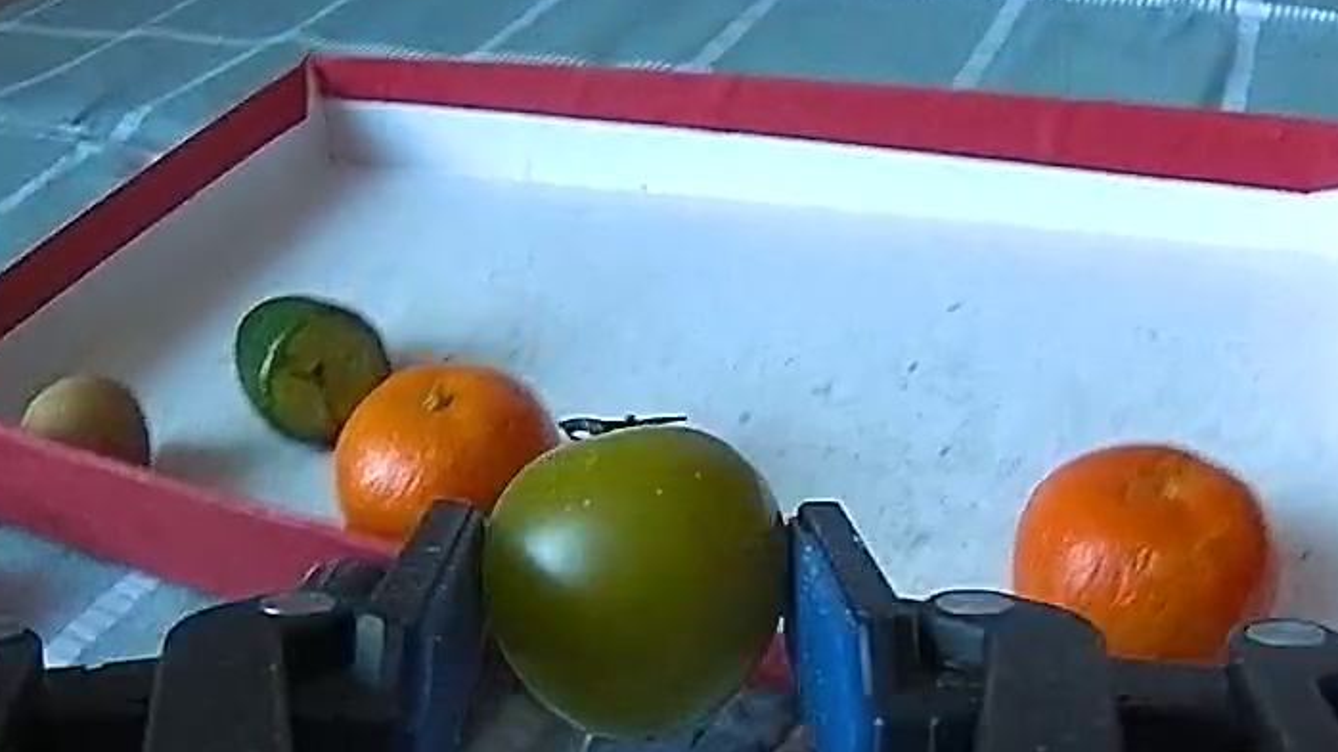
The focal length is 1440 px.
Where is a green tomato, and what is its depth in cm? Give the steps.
Location: (634, 576)
Edges: (633, 420), (633, 739)
Span in the image = 739 - 420 = 319 px
Real span: about 3.2 cm
Depth = focal length * real span / span in the image = 1440 * 3.2 / 319 = 14.4 cm
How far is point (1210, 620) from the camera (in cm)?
20.5
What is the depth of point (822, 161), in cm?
38.1
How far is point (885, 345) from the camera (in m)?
0.325
